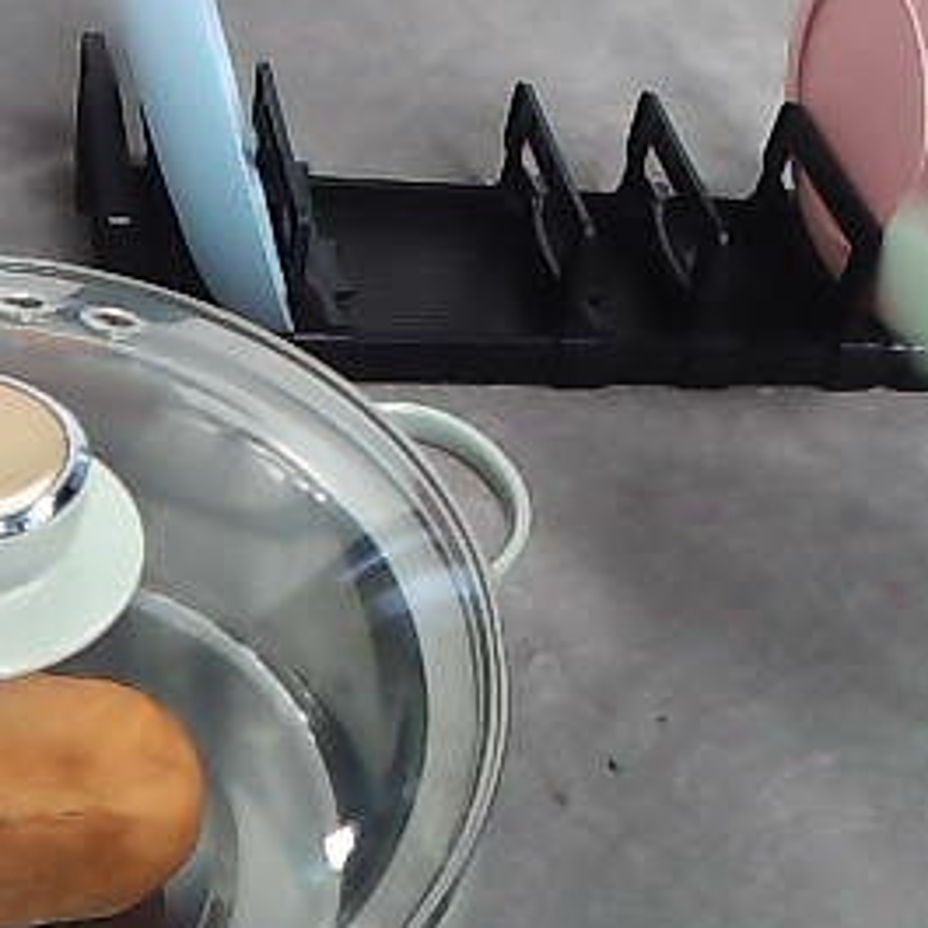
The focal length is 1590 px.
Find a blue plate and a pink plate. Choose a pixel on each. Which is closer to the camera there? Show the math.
Blue plate: at (173, 50), depth: about 51.1 cm
Pink plate: at (919, 40), depth: about 62.3 cm
Comparison: 51.1 < 62.3
Closer to the camera: blue plate
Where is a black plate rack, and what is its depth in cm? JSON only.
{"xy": [523, 278], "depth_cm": 71.1}
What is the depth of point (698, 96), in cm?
88.1
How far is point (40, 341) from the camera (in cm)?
42.1
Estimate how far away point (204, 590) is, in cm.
46.5
